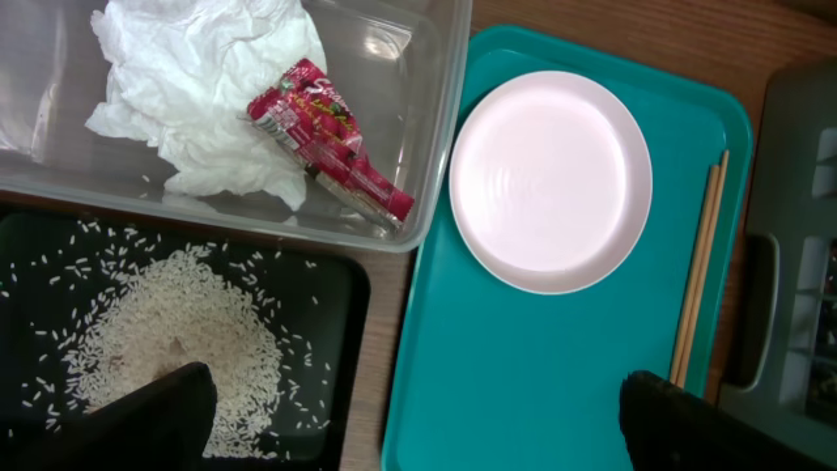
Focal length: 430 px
[request] Estimate the sideways and vertical offset of the white napkin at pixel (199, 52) from the gripper's line of sight. Roughly is fine.
[reply] Slide 15 centimeters left and 6 centimeters up.
[request] How far does the arm still need to advance before the fingertips are even with the white napkin? Roughly is fine.
[reply] Roughly 24 centimeters ahead of the tips.
